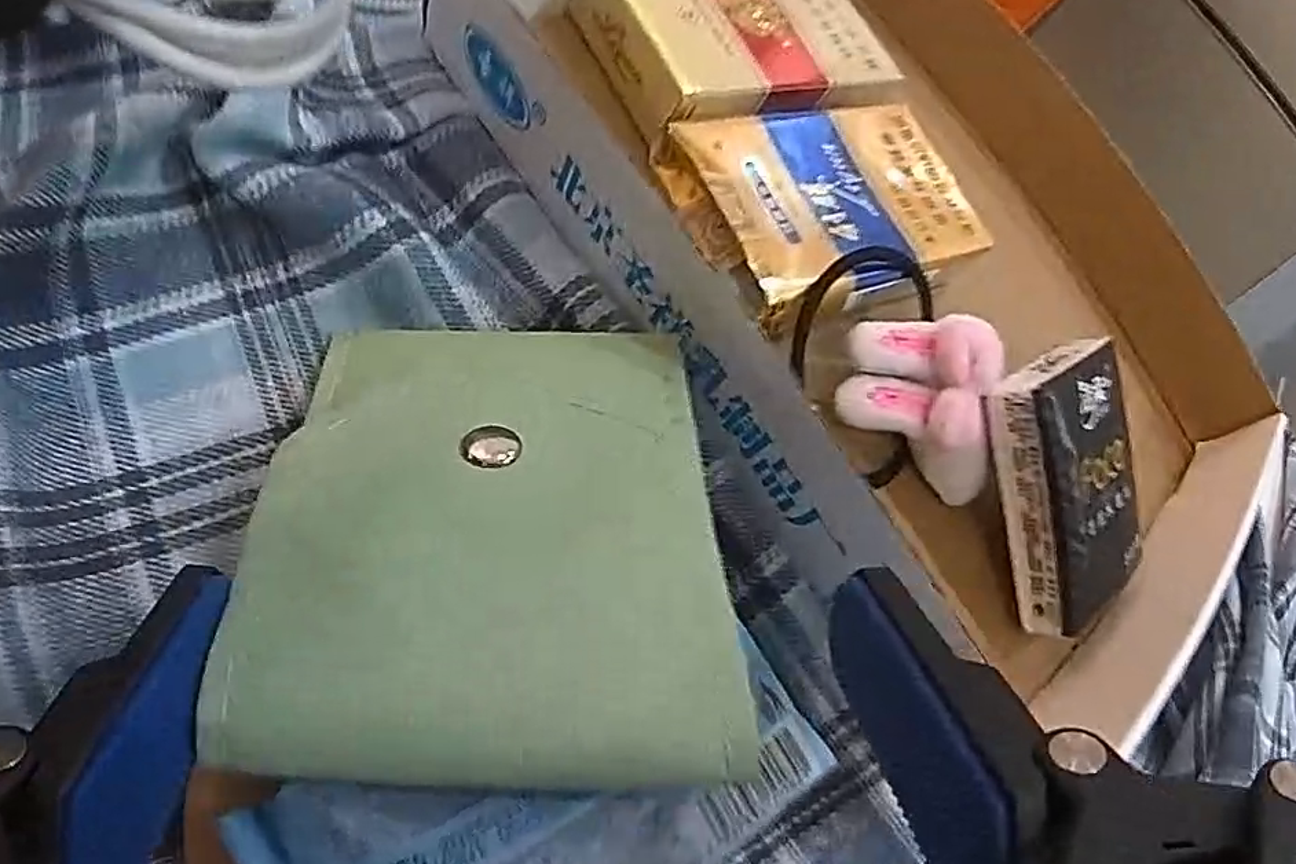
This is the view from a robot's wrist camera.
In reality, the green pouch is 6.8 cm wide.
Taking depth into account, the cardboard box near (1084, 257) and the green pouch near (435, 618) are 25.4 cm apart.
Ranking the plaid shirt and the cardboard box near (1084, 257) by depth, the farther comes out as the cardboard box.
